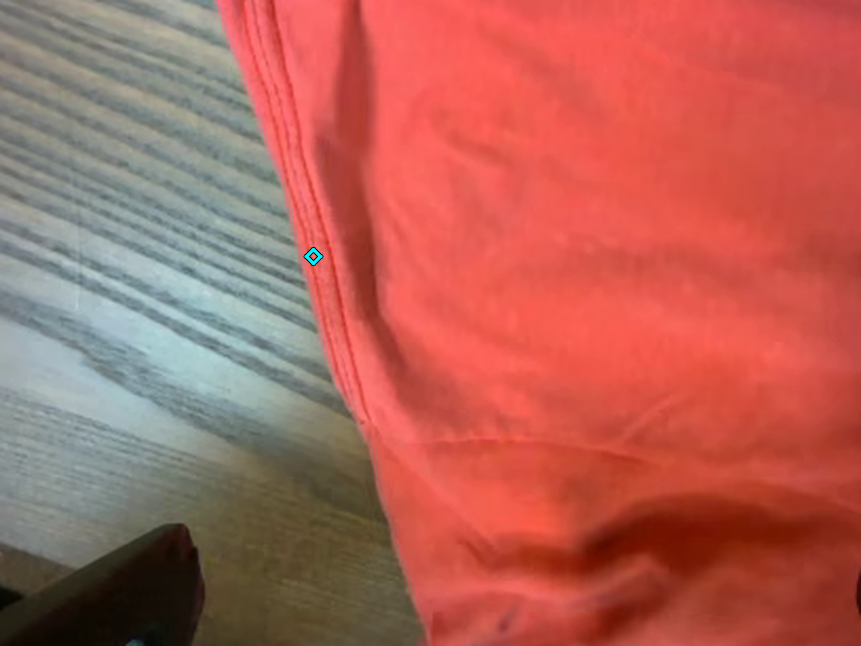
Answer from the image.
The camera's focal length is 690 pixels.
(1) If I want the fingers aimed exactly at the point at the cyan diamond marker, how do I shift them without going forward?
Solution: 2.5 inches left and 0.0 inches up, roughly.
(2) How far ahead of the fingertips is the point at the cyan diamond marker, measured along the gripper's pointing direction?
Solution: Something like 4.6 inches.
